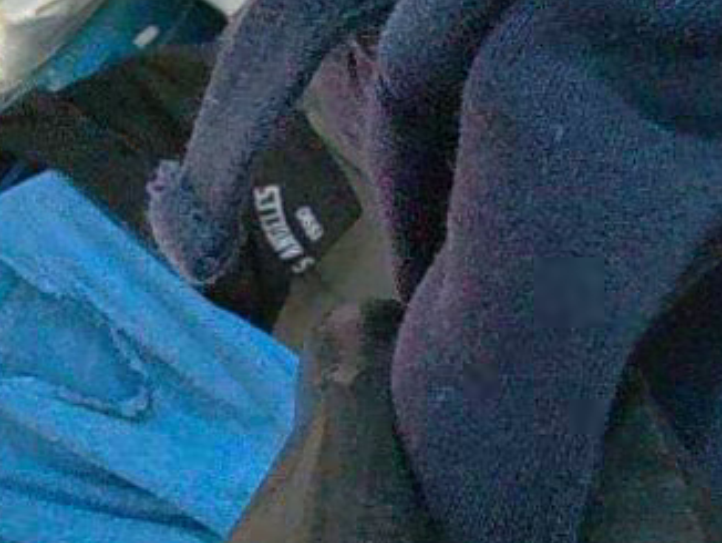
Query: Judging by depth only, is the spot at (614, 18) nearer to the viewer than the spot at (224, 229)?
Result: yes
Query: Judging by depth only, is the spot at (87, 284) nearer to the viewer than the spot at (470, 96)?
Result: no
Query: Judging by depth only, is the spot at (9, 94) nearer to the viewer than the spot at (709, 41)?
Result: no
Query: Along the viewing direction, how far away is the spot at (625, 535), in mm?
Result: 60 millimetres
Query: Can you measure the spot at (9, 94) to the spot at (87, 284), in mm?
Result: 639 millimetres
